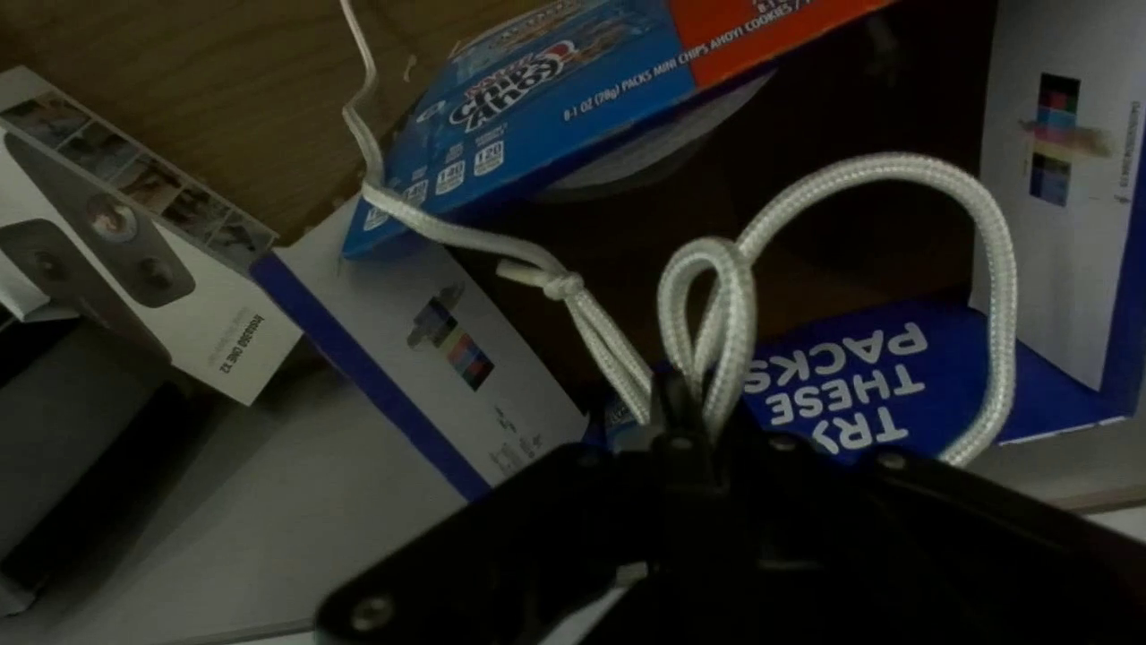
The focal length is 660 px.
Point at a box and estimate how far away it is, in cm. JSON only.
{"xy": [117, 231], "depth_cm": 41.3}
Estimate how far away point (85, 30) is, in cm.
40.5
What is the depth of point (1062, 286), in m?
0.23
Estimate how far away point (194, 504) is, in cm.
48.6
